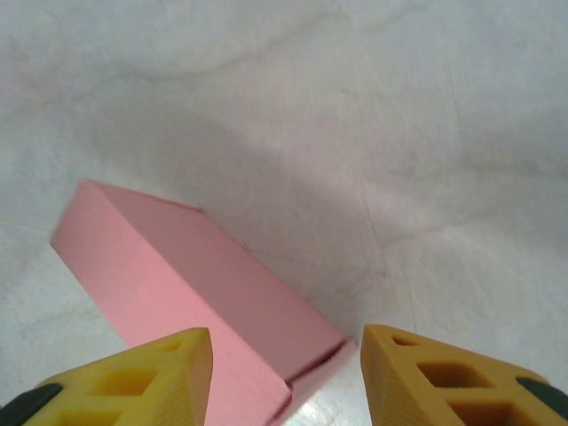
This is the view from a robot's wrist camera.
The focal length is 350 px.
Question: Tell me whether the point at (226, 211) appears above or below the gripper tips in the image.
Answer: above

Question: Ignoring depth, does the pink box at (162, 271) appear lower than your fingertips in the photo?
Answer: no

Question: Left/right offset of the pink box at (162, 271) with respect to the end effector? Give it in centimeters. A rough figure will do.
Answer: left: 5

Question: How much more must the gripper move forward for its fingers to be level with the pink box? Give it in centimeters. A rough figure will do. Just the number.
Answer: 6

